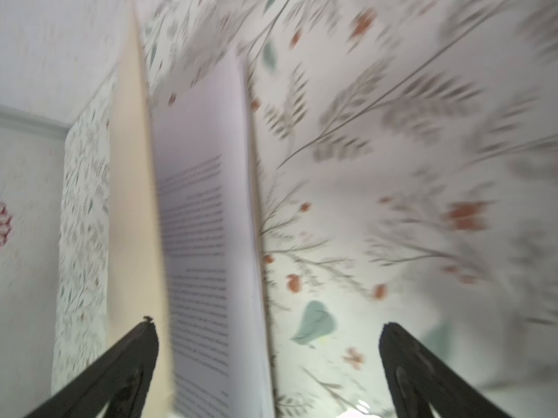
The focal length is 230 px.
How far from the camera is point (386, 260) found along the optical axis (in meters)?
0.122

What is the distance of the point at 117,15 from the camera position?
1.160ft

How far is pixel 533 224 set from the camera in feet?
0.305

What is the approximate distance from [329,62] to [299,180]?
73 mm

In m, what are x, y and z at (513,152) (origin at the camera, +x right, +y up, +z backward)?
(0.095, 0.022, -0.098)

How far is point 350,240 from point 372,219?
0.053 feet

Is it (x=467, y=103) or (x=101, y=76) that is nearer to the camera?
(x=467, y=103)

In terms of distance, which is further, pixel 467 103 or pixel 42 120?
pixel 42 120

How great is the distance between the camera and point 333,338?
13.6 centimetres

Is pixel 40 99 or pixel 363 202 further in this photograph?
pixel 40 99

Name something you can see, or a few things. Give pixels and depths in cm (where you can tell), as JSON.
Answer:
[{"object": "printed sheet", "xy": [201, 235], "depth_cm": 21.5}, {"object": "top leaf", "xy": [129, 217]}]

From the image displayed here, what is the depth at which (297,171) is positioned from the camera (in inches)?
6.26

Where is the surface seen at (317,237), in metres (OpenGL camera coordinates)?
(0.023, -0.016, -0.145)

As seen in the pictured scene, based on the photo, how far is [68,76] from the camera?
0.453 meters

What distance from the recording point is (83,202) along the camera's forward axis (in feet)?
1.457

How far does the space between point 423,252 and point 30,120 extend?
0.851 m

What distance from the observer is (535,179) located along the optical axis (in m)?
0.094

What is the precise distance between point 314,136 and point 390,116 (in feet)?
0.148
